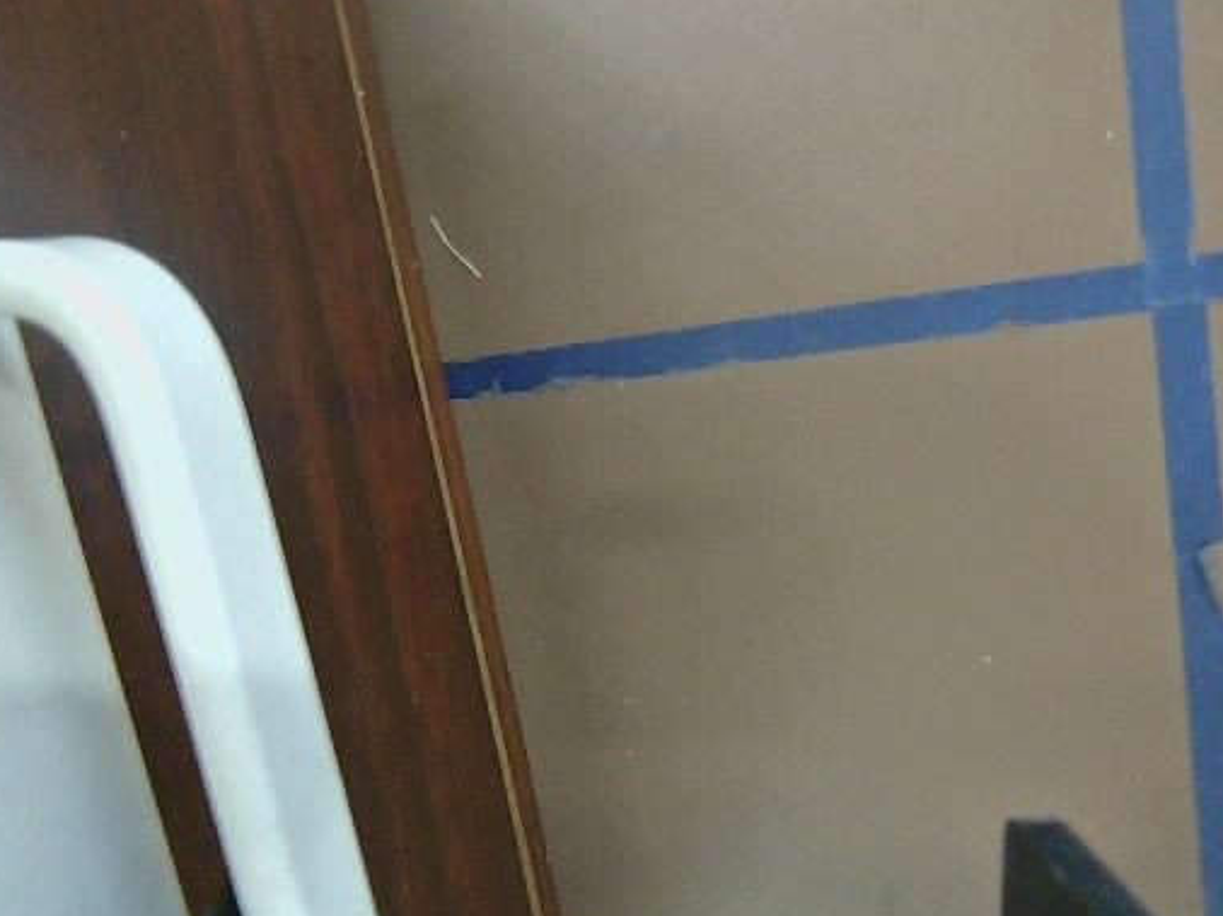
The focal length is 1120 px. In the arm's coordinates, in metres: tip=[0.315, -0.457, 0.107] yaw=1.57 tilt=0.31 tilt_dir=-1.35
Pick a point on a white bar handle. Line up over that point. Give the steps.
White bar handle: pixel (134, 329)
Spot straight below the gripper: (761, 619)
Error right in the image: about -0.049 m
Error up in the image: about 0.077 m
Image right, in the arm's axes = (cos(yaw), sin(yaw)) = (cos(1.57), sin(1.57)) = (0.001, 1.000)
Image up, in the arm's axes = (-sin(yaw), cos(yaw)) = (-1.000, 0.001)
Move = error right * image right + error up * image up = -0.049 * (0.001, 1.000) + 0.077 * (-1.000, 0.001) = (-0.077, -0.049) m
Goal = tip + move = (0.315, -0.457) + (-0.077, -0.049) = (0.238, -0.506) m
Length of the move = sqrt((-0.077)^2 + (-0.049)^2) = 0.091 m
Lined up to begin with (within 0.02 m)? 0.091 >= 0.02, so no
